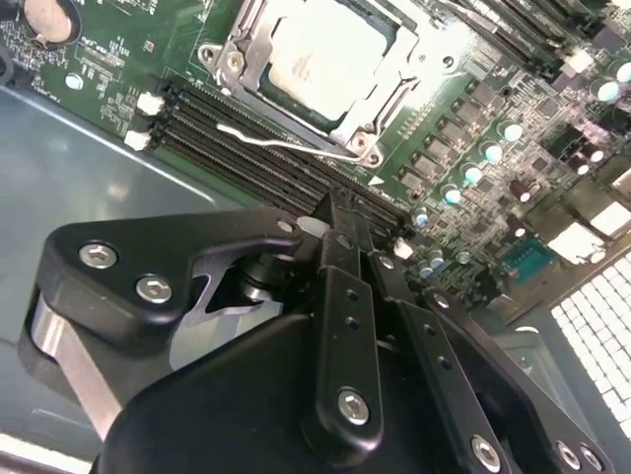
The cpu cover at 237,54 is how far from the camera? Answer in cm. 17.3 centimeters
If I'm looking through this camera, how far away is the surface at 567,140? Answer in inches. 7.3 inches
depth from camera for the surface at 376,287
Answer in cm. 11.0 centimeters
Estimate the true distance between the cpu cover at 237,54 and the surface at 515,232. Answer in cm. 16.6 centimeters
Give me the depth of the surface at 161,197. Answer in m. 0.202 meters
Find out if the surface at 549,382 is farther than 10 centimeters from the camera Yes
